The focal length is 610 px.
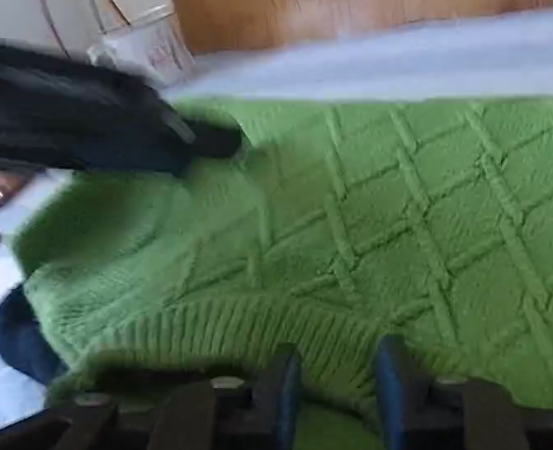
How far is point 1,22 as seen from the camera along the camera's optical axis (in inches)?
28.99

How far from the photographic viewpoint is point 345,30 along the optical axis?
1.757 feet

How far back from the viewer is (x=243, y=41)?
619 mm

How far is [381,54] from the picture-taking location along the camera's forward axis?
450mm

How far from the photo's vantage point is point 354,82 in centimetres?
40.9

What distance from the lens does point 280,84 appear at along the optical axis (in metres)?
0.473

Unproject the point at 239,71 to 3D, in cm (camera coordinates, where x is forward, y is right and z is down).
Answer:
(56.4, -3.6, -14.3)

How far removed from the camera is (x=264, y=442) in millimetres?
86

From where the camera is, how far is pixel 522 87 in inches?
11.93

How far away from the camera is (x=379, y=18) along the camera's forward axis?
1.664ft
